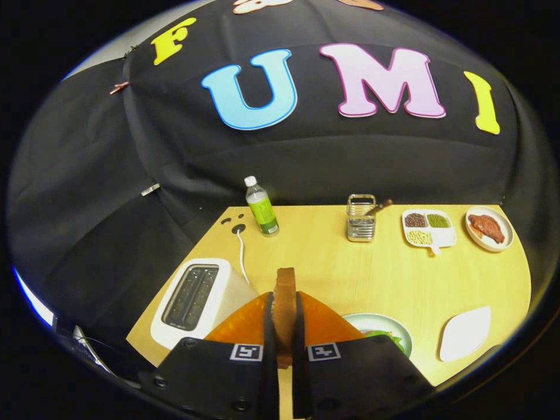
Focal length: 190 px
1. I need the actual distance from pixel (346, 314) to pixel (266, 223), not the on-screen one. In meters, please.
approximately 0.372 metres
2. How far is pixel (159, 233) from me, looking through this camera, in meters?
approximately 0.829 metres
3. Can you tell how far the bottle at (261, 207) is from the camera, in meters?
approximately 0.551 metres
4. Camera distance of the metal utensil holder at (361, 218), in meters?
approximately 0.456 metres
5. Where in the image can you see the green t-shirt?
This photo doesn't show any green t-shirt.
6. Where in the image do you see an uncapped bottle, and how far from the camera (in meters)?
I don't see the uncapped bottle anywhere in the frame.
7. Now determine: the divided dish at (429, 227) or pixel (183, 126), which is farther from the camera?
pixel (183, 126)
